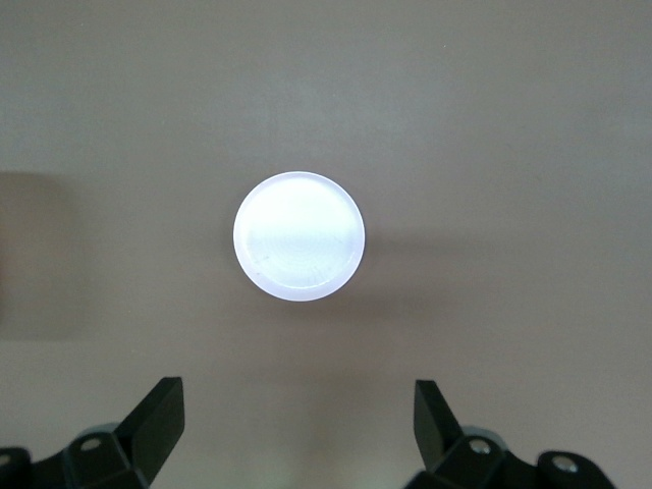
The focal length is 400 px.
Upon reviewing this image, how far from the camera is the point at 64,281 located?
595 mm

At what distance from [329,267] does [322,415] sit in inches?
9.47

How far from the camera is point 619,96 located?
1.748ft

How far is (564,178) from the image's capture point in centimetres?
55.3

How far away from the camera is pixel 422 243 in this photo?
1.881 ft

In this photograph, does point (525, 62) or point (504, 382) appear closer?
point (525, 62)

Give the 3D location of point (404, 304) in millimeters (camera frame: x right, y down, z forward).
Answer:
(114, 86, 588)

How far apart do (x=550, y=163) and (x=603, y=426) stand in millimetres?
421

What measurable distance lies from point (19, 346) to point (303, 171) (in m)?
0.524

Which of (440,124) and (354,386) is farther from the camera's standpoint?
(354,386)

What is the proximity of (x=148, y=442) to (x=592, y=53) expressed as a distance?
25.94 inches

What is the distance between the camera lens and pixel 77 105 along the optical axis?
55.1 cm

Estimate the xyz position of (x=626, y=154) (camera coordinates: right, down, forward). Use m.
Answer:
(0.415, -0.128, 0.545)

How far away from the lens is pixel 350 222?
0.560 metres

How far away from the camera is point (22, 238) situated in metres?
0.585

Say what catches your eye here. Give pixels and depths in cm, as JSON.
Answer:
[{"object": "pink plate", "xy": [300, 235], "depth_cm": 57.0}]

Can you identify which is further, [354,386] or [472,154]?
[354,386]

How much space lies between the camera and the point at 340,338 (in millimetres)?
600
